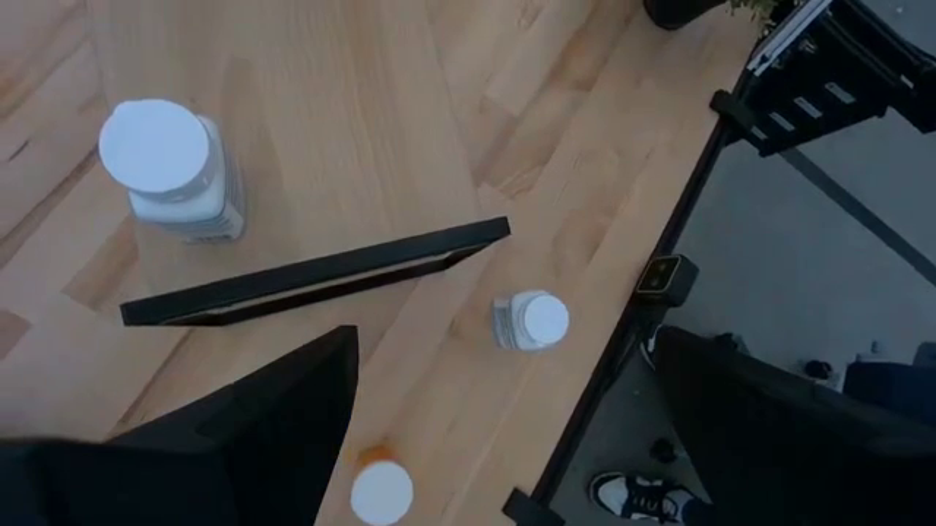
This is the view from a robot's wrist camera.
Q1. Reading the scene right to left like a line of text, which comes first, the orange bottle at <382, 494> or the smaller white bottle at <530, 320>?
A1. the smaller white bottle

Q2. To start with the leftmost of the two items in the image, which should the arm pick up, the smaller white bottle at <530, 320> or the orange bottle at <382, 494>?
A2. the orange bottle

